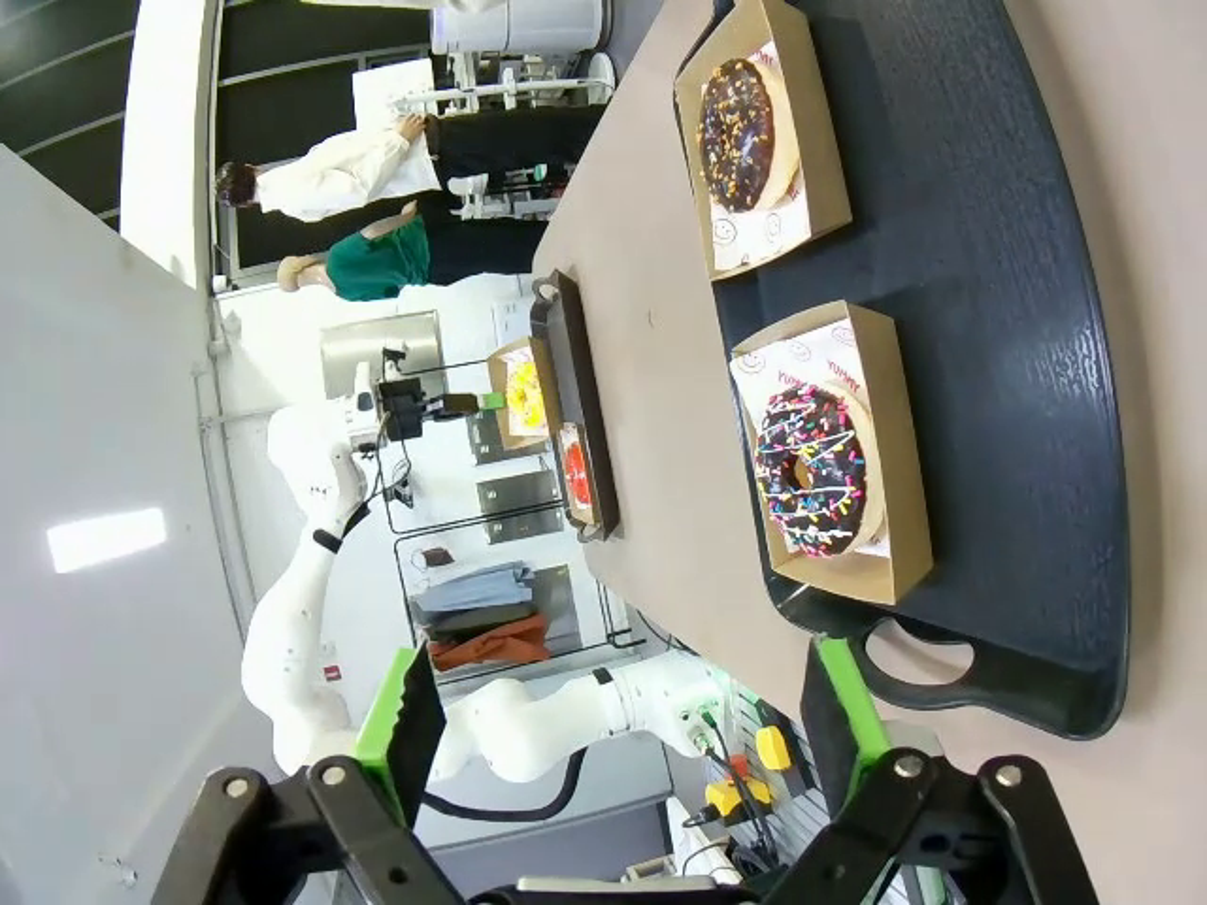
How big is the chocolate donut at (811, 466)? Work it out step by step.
Physical size ~ 8.9 cm
Edges: (810, 387), (810, 555)
Size in pixels = 555 - 387 = 168 px
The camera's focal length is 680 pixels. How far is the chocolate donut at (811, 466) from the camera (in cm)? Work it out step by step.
Depth = focal length * physical size / size in pixels = 680 * 8.9 / 168 = 36.0 cm
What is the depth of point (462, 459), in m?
4.565
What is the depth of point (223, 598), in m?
3.576
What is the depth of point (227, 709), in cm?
323.8
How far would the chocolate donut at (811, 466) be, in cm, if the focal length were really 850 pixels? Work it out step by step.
Depth = focal length * physical size / size in pixels = 850 * 8.9 / 168 = 45.0 cm
